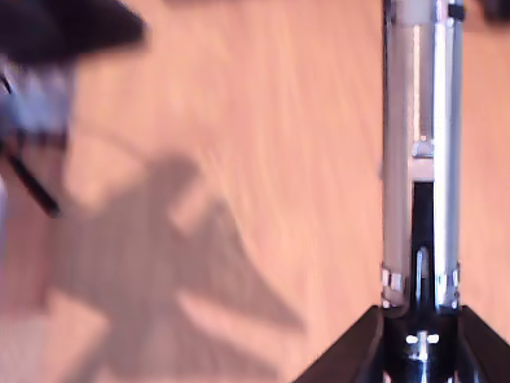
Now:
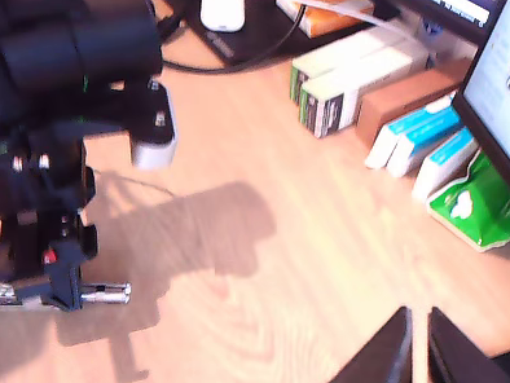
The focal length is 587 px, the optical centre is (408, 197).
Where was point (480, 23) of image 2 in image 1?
out of view
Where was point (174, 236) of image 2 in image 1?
hidden
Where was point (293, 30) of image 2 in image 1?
out of view
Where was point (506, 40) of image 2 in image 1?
out of view
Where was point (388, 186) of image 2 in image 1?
out of view
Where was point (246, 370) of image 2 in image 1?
hidden
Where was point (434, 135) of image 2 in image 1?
out of view
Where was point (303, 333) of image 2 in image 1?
out of view
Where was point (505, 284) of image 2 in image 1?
out of view
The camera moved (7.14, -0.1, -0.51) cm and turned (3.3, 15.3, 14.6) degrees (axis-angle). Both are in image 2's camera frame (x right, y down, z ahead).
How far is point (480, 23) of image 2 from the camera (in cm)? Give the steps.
Match in image 1: out of view, so can't triangulate
Estimated depth ≈ 55.0 cm
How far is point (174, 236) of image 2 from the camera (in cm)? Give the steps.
Match in image 1: hidden, so can't triangulate
Estimated depth ≈ 49.0 cm
